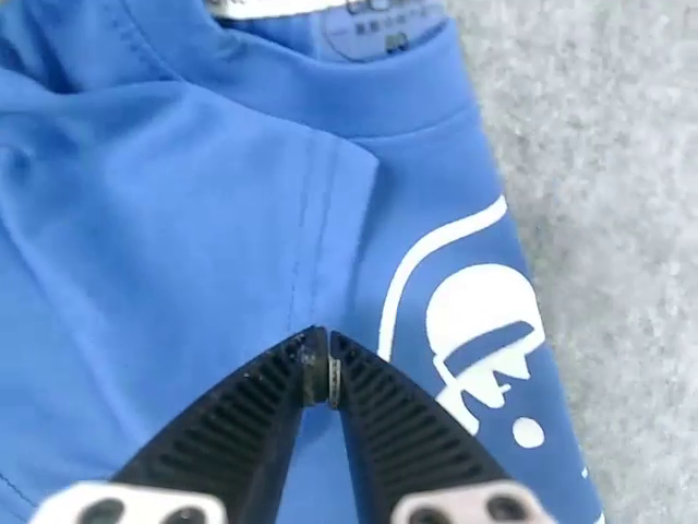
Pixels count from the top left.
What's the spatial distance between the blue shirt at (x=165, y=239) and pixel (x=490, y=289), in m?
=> 0.096 metres.
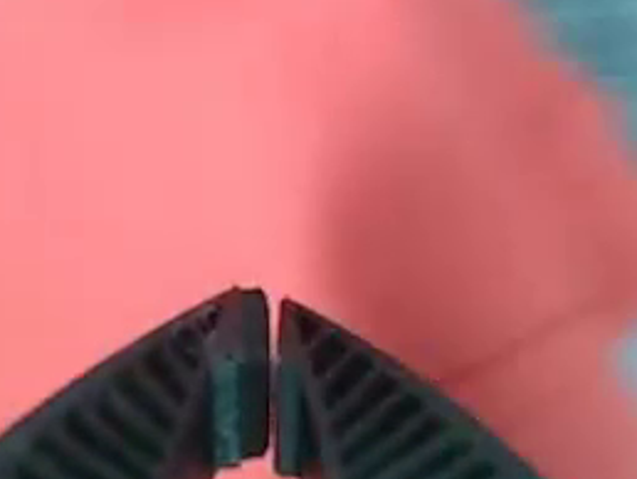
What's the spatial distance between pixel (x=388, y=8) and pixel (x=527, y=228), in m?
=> 0.043 metres.
